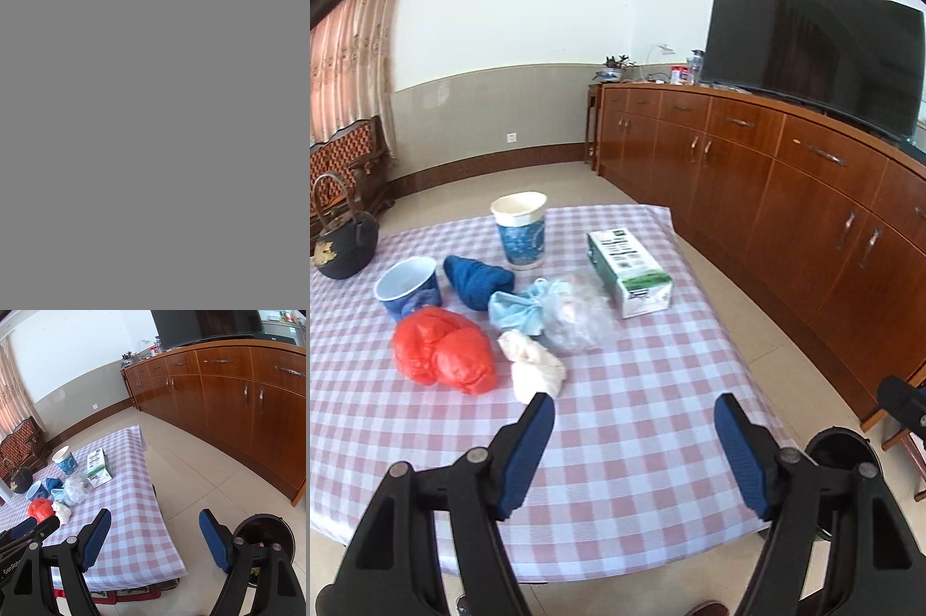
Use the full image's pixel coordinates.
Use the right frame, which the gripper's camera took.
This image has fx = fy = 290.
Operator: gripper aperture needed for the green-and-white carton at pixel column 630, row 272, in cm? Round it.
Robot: 6
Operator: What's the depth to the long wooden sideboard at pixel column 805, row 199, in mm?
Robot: 728
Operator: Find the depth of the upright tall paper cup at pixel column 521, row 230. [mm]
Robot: 300
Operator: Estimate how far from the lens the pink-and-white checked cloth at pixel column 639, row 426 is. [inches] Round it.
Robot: 8
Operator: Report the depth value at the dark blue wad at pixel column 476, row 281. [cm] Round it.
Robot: 26
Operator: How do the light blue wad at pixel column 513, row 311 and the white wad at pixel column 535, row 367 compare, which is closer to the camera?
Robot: white wad
